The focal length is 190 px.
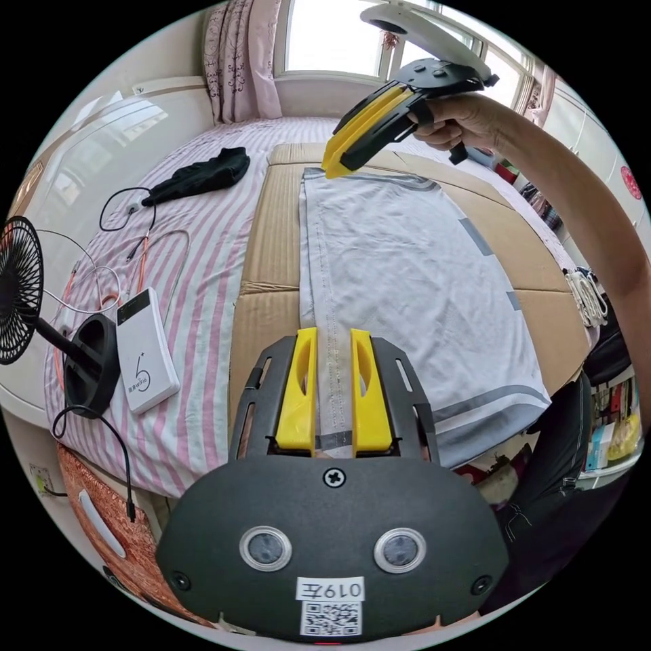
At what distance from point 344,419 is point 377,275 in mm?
196

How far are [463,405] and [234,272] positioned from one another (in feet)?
1.239

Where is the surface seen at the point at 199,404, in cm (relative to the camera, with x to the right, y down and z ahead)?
(-15.8, 9.2, 19.3)

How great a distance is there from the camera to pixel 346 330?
222mm

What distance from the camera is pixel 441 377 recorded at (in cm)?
21.0

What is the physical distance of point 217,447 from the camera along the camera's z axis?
17.4 cm

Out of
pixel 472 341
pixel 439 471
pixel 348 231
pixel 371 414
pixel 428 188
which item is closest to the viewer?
pixel 439 471

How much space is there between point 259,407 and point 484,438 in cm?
27.4

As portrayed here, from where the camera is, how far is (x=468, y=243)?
33.9 centimetres

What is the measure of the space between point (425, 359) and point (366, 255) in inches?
6.86

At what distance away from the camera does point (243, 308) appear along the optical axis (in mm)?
237

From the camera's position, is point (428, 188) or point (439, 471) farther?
point (428, 188)

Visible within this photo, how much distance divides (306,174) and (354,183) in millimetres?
131

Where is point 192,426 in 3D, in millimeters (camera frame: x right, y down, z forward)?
(-164, 116, 179)

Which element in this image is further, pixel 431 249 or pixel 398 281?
pixel 431 249

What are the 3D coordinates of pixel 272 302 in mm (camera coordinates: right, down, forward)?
(-72, -35, 243)

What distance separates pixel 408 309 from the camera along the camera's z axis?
0.246 m

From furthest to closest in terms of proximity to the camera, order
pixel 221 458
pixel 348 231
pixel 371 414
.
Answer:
pixel 348 231, pixel 221 458, pixel 371 414

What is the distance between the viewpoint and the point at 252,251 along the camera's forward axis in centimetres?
28.0

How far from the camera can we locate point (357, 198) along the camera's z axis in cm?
35.3

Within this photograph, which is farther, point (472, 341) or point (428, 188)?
point (428, 188)

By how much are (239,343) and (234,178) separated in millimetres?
476

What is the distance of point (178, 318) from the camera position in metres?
0.239
